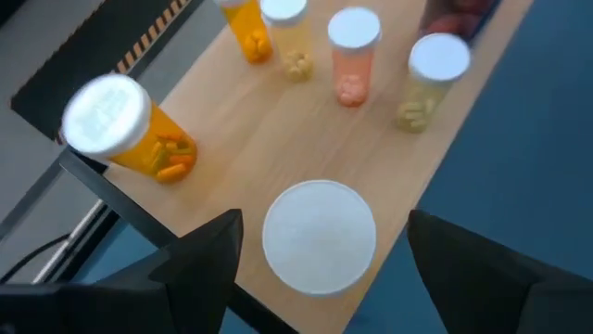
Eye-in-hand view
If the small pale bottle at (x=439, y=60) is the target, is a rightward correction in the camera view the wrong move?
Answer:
No.
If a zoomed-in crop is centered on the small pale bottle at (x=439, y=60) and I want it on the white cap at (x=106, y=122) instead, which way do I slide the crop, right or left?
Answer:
Left.
